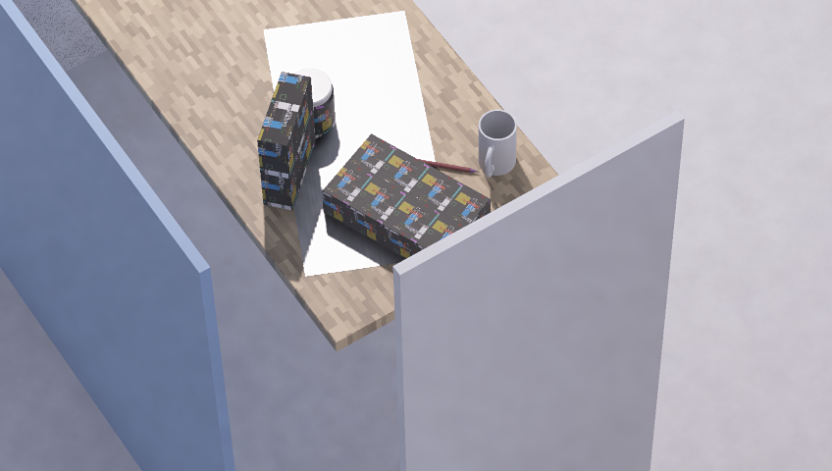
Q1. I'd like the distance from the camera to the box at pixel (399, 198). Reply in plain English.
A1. Estimated at 5.44m.

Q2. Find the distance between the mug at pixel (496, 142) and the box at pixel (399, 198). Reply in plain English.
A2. Roughly 0.20m.

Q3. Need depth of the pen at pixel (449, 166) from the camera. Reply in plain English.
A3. Roughly 5.55m.

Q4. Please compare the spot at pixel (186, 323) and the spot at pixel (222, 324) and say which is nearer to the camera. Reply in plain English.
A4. The closer one is the spot at pixel (186, 323).

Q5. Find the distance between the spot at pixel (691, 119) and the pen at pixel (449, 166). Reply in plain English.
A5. Around 1.13m, point to point.

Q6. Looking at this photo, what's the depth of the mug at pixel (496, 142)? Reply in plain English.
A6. It's roughly 5.46m from the lens.

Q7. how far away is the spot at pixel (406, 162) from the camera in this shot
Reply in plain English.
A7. Its depth is about 5.48m.

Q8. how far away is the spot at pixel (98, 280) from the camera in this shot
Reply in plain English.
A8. Depth: 5.59m.

